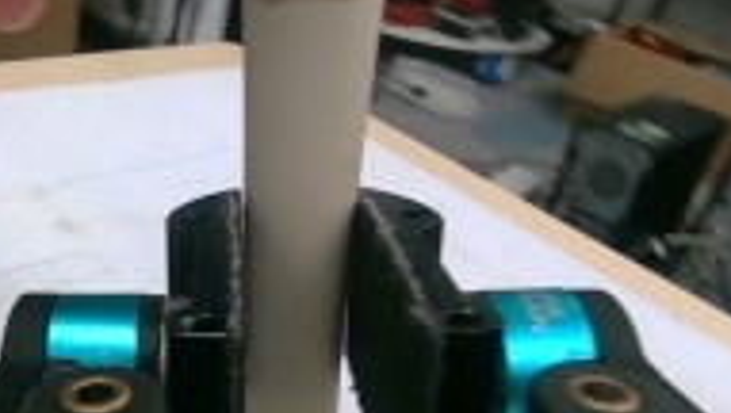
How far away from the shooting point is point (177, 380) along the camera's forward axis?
0.07m

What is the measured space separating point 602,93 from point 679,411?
9.199ft

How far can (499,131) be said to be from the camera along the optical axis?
2705 mm

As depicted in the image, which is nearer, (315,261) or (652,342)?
(315,261)

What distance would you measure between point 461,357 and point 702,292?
6.129 feet

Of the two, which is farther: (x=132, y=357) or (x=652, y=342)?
(x=652, y=342)

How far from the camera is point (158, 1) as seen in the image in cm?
219.6

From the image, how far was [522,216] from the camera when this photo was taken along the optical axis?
56.9 cm

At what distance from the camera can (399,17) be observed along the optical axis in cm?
306.2

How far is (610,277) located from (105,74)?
1.270ft

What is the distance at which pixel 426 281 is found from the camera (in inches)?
3.16

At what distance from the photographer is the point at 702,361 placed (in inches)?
18.07

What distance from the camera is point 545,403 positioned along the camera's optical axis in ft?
0.22

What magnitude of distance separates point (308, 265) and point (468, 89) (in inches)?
116.21

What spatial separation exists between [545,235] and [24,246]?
319mm

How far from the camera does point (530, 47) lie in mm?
3219

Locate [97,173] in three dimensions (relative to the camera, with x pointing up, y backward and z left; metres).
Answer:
(0.020, -0.482, 0.161)

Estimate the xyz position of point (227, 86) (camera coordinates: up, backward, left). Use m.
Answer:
(0.096, -0.658, 0.111)

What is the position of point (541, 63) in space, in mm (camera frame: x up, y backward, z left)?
(553, -3413, -656)

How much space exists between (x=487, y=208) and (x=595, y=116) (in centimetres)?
131.4
